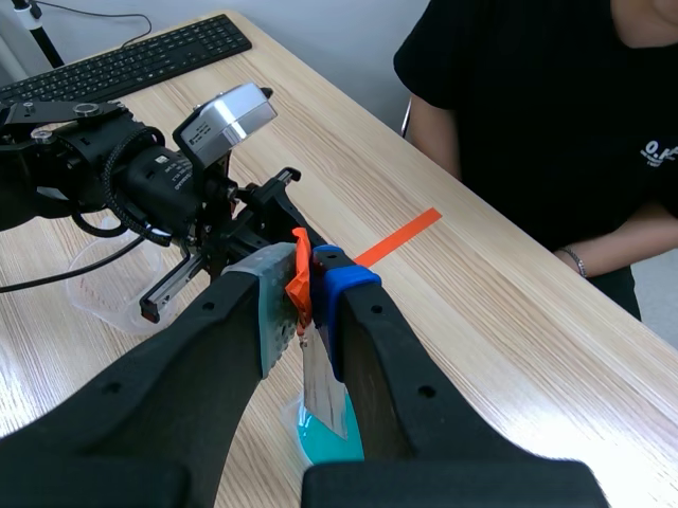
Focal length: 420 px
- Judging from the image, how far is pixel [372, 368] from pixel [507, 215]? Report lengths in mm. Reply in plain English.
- As the crow flies, pixel [372, 368] to pixel [507, 215] is 653 mm.
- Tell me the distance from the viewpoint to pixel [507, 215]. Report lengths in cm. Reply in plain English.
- Pixel [507, 215] appears at a camera distance of 67.2 cm.
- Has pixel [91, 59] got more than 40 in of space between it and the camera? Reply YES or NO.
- NO
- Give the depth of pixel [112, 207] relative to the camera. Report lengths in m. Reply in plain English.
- The camera is separated from pixel [112, 207] by 0.269 m.
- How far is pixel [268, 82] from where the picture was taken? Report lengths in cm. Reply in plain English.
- The estimated depth of pixel [268, 82] from the camera is 71.5 cm.
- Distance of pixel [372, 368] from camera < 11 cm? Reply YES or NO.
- YES
